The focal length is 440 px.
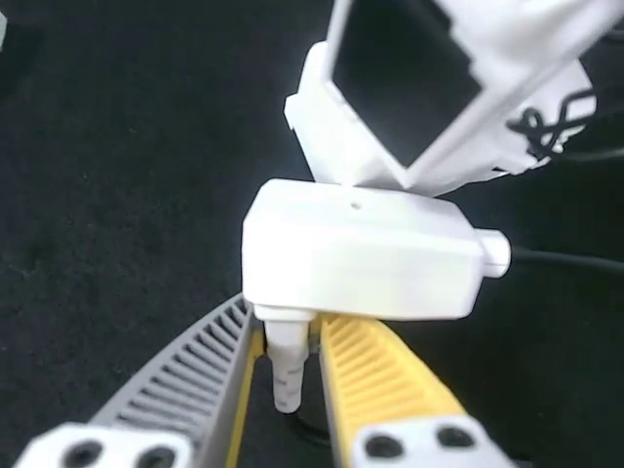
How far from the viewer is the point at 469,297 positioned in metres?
0.104

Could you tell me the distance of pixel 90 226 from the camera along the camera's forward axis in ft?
0.668

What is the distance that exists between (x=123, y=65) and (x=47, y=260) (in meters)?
0.105

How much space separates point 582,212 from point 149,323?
216 mm

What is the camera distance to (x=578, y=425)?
7.56 inches

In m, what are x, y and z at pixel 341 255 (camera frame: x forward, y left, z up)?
(0.099, -0.009, -0.006)

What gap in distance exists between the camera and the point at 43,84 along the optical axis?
8.73 inches

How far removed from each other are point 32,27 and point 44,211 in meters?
0.101

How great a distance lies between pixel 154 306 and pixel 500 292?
0.158m

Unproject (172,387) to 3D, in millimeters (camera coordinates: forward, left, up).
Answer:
(88, 26, -32)

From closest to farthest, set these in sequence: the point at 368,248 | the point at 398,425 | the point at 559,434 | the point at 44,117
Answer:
the point at 398,425
the point at 368,248
the point at 559,434
the point at 44,117

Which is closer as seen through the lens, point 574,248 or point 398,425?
point 398,425

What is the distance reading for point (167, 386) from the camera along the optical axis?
0.088m

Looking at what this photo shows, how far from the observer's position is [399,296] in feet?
0.339

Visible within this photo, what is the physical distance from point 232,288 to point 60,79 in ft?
0.451

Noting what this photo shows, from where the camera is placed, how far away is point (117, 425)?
3.02 inches

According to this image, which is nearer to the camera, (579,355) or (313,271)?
(313,271)

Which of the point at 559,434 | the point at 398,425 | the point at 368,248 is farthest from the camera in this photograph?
the point at 559,434

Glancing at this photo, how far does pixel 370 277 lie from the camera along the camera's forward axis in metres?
0.101

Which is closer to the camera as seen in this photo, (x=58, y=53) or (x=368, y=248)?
(x=368, y=248)

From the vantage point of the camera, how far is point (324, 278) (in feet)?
0.333

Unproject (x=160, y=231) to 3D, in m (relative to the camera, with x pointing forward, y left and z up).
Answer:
(0.206, 0.065, -0.002)

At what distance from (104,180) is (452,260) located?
0.562 ft
